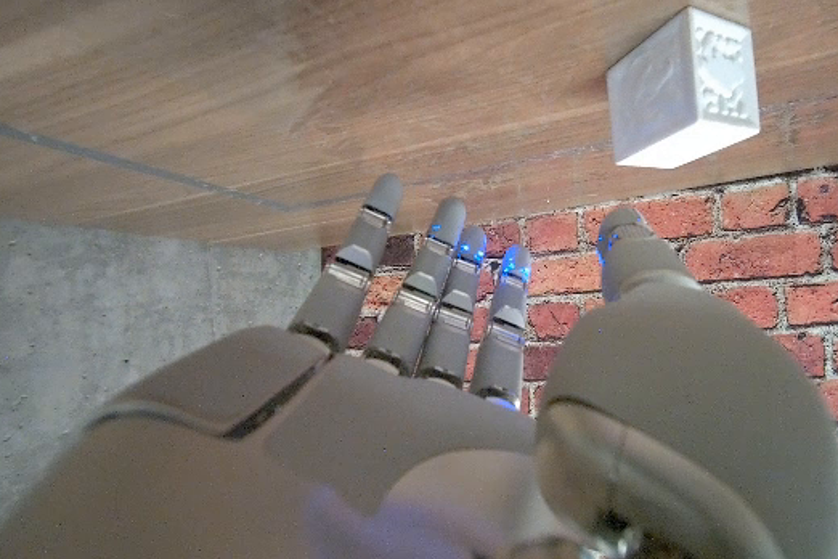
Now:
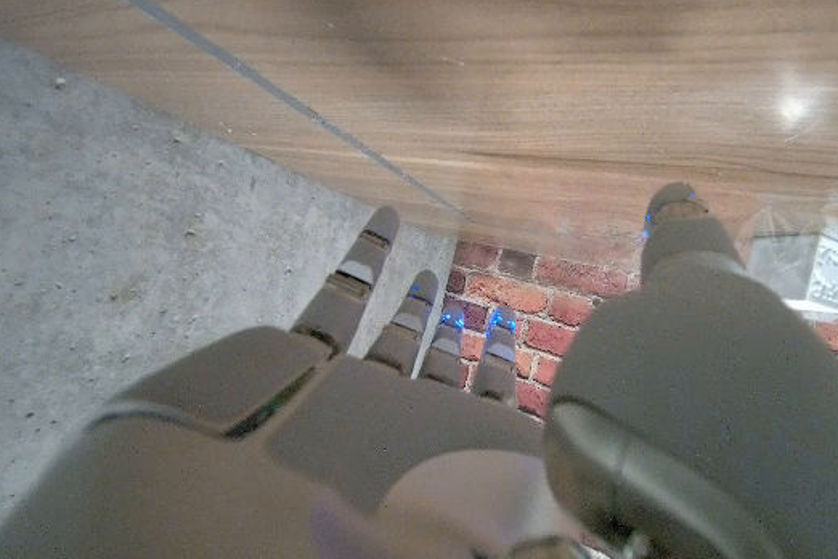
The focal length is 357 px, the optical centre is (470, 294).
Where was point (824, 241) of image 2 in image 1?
[698, 19]
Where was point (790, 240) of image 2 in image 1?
[652, 42]
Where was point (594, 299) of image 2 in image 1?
[492, 263]
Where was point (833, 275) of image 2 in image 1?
[729, 74]
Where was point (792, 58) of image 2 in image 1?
out of view
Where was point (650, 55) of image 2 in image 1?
out of view
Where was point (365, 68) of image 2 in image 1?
out of view
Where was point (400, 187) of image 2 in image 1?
[100, 176]
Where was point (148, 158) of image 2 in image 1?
out of view
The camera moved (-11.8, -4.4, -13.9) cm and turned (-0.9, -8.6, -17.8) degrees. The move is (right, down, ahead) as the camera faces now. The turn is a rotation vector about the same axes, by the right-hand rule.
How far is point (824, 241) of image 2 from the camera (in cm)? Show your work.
In image 1: (698, 19)
Lens distortion: small, but non-square pixels can throw off triangulation
Estimated depth: about 29.4 cm
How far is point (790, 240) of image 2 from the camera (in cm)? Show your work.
In image 1: (652, 42)
Lens distortion: small, but non-square pixels can throw off triangulation
Estimated depth: about 30.8 cm
